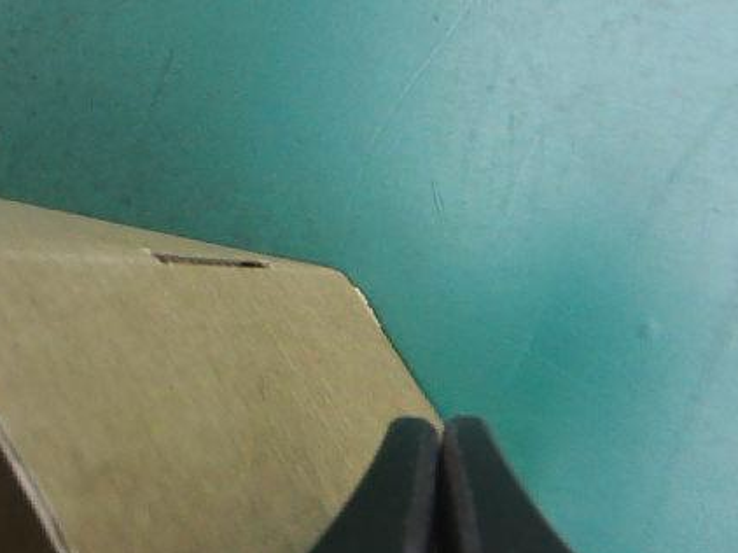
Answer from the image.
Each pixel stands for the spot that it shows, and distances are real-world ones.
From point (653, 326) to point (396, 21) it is 5 inches.
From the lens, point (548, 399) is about 11 inches away.
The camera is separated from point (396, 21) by 11 inches.
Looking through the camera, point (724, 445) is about 10 inches away.
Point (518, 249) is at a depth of 11 inches.
